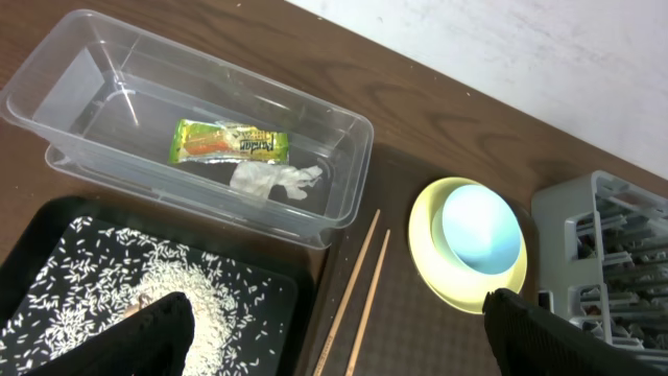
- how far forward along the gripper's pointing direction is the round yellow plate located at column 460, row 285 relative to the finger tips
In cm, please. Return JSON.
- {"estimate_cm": 27.6}
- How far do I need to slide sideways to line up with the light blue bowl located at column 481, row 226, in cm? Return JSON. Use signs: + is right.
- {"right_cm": 20.5}
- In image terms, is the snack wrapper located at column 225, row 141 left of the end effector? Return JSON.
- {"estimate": true}
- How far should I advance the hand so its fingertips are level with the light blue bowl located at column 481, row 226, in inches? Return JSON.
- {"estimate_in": 13.2}
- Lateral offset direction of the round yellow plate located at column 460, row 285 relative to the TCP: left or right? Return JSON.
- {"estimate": "right"}
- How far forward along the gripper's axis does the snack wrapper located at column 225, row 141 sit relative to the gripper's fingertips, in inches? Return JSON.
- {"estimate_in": 12.7}
